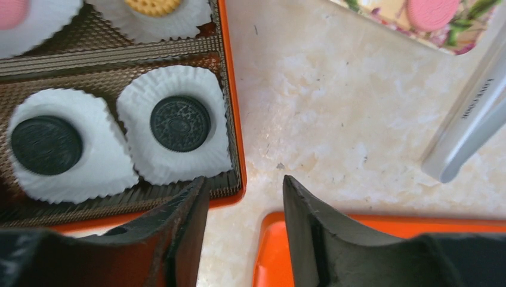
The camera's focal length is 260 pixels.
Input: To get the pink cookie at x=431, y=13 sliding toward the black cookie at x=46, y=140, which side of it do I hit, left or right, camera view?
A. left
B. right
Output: B.
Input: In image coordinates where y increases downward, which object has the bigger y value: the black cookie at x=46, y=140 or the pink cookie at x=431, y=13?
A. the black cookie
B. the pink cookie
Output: A.
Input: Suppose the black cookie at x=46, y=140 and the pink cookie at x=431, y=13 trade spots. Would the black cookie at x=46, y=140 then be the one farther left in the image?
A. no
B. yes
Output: A.
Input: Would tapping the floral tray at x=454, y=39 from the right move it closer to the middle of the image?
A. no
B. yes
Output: B.
